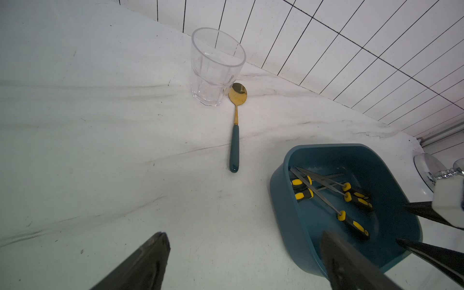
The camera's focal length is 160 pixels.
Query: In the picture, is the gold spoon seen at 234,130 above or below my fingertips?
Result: The gold spoon seen at 234,130 appears above the fingertips in the picture.
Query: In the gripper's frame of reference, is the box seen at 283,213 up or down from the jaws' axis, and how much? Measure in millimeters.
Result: For the arm to point straight at the box seen at 283,213, its up/down shift in the gripper's frame is 85 millimeters down.
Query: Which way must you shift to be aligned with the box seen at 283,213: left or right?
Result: In the photo, the box seen at 283,213 is found to the right of the gripper.
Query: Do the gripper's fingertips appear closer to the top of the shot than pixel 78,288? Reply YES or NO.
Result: YES.
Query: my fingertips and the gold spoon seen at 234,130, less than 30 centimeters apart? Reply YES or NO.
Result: YES
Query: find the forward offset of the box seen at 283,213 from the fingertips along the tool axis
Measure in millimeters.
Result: The box seen at 283,213 lies ahead of the gripper tips, along the gripper axis, by 94 millimeters.
